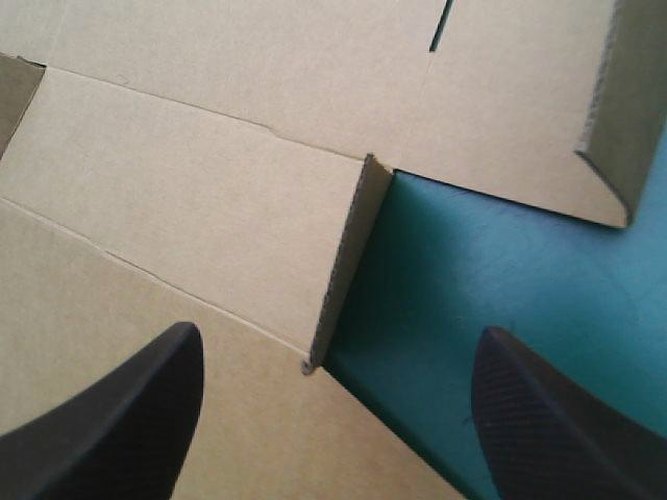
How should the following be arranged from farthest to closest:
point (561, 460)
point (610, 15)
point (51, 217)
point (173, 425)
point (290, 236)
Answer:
1. point (51, 217)
2. point (290, 236)
3. point (610, 15)
4. point (173, 425)
5. point (561, 460)

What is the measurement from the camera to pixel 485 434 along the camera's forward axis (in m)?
0.11

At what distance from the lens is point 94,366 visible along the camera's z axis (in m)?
0.32

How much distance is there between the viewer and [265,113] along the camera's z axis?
292mm

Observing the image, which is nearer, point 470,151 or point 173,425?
point 173,425

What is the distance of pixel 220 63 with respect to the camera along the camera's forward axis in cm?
31.1

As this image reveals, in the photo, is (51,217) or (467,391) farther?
(51,217)

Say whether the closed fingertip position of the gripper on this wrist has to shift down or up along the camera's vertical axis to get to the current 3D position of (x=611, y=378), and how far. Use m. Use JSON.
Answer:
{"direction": "down", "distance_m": 0.027}

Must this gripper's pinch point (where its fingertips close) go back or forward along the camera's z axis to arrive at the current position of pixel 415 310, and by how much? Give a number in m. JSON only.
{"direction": "forward", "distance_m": 0.117}

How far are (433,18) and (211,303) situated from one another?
191 mm

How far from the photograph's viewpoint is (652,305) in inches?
7.88

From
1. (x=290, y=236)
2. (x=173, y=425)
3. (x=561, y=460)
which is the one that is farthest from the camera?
(x=290, y=236)

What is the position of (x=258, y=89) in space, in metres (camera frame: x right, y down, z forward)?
(-0.042, -0.079, 0.296)

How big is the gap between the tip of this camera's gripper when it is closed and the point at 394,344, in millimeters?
124

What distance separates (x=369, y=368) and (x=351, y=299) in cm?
3.3

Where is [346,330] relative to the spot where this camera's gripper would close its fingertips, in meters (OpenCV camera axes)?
(0.006, 0.019, 0.130)

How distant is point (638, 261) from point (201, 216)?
0.720 ft

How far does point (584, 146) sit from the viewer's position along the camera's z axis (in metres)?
0.12

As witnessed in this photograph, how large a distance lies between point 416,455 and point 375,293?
2.90 inches

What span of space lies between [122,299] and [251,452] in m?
0.12

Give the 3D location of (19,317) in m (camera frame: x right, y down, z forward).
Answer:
(-0.213, 0.062, 0.354)

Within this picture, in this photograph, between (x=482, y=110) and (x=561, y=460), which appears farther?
(x=482, y=110)

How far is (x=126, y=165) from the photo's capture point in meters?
0.33

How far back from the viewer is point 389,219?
252mm

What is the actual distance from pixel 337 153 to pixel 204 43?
121 millimetres

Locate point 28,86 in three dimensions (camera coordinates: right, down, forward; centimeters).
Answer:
(-21.7, -9.9, 37.1)

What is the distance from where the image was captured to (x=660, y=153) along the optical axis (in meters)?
0.21
